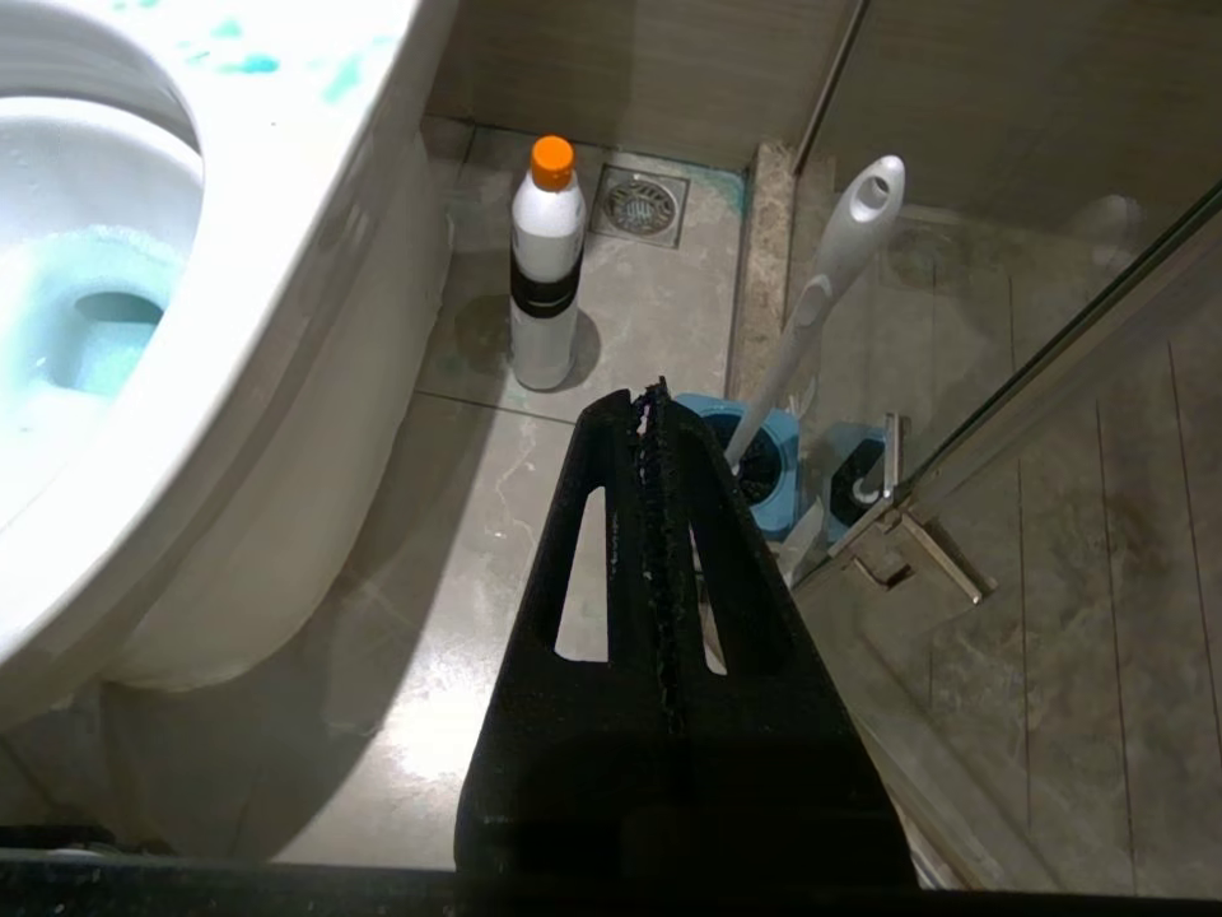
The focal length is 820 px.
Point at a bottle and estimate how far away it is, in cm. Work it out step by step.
Location: (546, 263)
Edges: (511, 261), (581, 264)
Size in pixels = sqrt((581 - 511)^2 + (264 - 261)^2) = 70 px
Physical size: about 5.5 cm
Depth = focal length * physical size / size in pixels = 820 * 5.5 / 70 = 64.4 cm
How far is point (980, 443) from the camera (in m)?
0.351
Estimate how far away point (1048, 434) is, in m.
0.320
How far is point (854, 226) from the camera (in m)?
0.372
